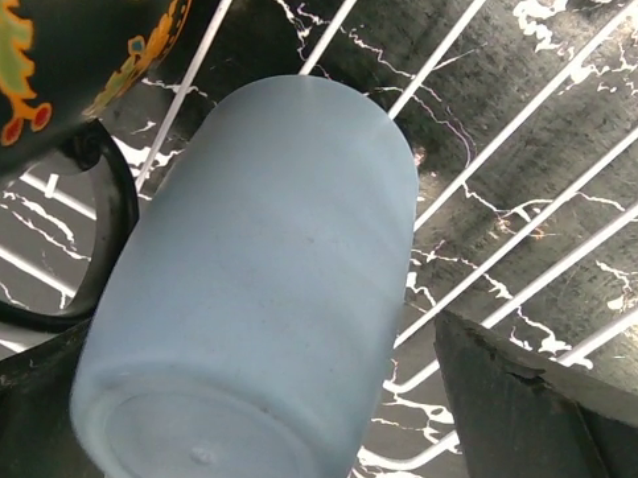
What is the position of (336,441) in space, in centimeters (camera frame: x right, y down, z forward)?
(0.3, 3.4, 8.6)

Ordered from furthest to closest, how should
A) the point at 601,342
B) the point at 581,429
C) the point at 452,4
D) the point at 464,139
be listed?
the point at 601,342 → the point at 464,139 → the point at 452,4 → the point at 581,429

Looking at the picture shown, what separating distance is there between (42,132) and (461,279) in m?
0.17

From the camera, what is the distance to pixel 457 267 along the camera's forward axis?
0.21 meters

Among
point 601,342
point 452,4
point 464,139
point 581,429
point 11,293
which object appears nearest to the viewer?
point 581,429

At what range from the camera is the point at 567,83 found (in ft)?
0.55

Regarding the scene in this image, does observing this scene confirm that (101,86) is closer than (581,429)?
No

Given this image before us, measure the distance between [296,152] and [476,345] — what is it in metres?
0.06

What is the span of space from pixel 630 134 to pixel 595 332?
8.7 centimetres

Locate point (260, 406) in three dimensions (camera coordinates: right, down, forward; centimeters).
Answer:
(-0.9, 2.6, 8.1)

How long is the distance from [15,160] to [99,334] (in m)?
0.04

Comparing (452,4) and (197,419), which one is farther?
(452,4)

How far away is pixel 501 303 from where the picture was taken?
0.22 m

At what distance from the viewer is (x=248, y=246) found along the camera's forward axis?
0.10 metres

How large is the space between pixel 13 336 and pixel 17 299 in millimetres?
169

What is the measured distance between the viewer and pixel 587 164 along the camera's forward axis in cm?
18.2

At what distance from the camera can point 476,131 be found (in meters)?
0.18

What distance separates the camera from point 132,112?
0.19m

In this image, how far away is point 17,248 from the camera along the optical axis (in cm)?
23.9

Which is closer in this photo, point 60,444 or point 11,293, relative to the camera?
point 60,444

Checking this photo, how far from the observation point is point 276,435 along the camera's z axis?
8.3 centimetres

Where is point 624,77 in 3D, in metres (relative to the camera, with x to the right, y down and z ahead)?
(0.095, -0.051, 0.165)

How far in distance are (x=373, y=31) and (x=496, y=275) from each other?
107 mm
